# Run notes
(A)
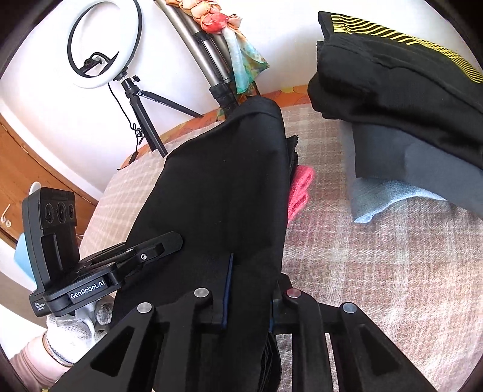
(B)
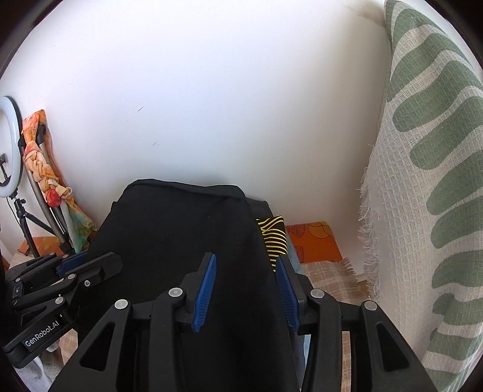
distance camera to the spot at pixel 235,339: 0.111 m.
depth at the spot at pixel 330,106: 0.195 m.
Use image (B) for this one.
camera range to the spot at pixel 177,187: 0.226 m.
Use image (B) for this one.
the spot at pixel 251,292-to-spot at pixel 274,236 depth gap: 0.081 m.
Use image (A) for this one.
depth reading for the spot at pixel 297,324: 0.059 m.
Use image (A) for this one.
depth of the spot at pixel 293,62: 0.235 m.
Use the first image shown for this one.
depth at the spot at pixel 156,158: 0.381 m.
